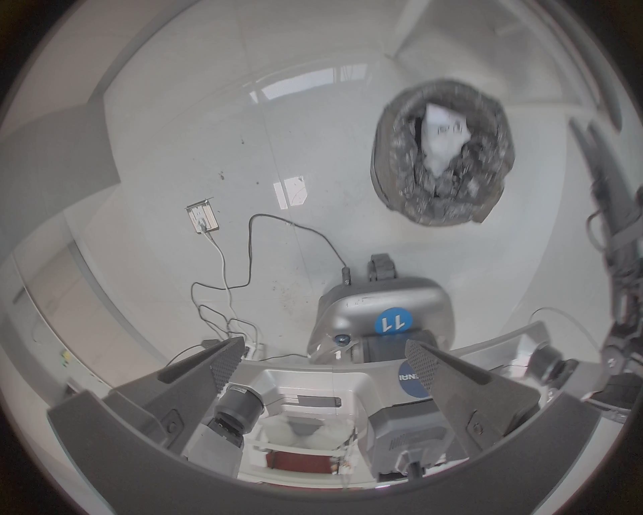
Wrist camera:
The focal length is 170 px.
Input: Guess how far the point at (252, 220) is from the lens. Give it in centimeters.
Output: 55.9cm
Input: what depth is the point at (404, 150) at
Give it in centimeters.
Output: 21.3cm
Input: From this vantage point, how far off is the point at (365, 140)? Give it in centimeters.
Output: 40.7cm
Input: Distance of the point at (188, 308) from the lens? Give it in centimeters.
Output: 88.6cm
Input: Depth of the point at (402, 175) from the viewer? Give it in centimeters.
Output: 22.9cm
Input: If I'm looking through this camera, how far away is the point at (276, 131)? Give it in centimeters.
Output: 40.8cm
